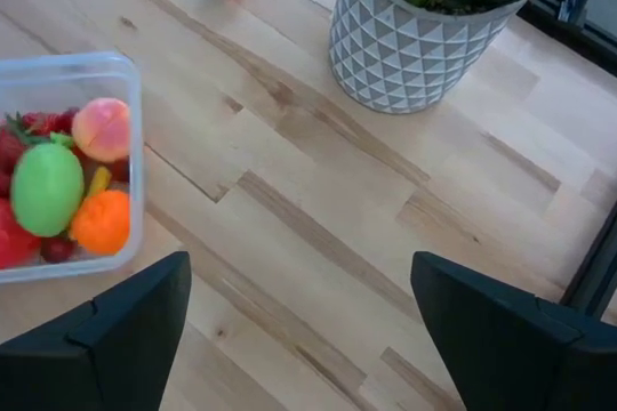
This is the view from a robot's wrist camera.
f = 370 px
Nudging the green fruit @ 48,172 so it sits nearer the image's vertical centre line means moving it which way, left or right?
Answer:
right
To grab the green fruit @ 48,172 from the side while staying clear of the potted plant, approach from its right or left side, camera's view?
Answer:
left
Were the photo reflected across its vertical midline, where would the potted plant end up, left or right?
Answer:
left
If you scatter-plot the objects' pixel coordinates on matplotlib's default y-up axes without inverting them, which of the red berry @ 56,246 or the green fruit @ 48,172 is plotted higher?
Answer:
the red berry
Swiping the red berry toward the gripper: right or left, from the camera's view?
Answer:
right
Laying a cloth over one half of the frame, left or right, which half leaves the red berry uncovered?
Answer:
right
